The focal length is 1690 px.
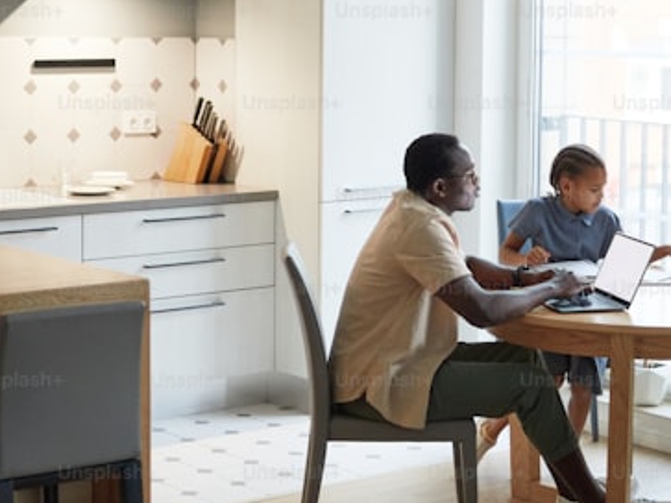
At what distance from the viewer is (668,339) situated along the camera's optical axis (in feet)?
15.1

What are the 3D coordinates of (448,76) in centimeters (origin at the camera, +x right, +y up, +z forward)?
(47, 73, 706)

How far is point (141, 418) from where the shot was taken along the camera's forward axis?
13.7 ft

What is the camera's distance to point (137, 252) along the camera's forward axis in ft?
21.5

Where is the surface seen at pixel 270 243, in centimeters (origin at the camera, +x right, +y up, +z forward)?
(-26, 4, 693)

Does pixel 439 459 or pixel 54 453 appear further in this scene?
pixel 439 459

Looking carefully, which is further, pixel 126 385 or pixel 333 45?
pixel 333 45

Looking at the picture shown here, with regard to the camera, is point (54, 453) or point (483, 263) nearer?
point (54, 453)

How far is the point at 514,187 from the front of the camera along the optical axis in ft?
23.3

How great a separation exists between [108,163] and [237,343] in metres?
0.94

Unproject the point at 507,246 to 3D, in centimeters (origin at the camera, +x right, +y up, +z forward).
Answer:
(57, 2, 561)

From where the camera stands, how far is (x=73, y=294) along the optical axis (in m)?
4.06

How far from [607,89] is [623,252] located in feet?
6.07

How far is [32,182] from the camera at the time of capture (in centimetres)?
690

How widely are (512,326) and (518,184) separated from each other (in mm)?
2418

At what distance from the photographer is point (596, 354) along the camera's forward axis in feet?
15.4

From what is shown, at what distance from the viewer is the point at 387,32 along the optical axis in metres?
6.81

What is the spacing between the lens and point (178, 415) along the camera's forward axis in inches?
267

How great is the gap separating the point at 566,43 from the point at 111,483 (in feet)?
10.6

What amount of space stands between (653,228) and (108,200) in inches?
83.0

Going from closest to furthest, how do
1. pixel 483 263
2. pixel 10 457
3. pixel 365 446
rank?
pixel 10 457 < pixel 483 263 < pixel 365 446

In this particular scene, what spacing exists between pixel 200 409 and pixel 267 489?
45.1 inches

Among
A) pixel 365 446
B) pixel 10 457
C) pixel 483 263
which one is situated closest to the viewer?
pixel 10 457
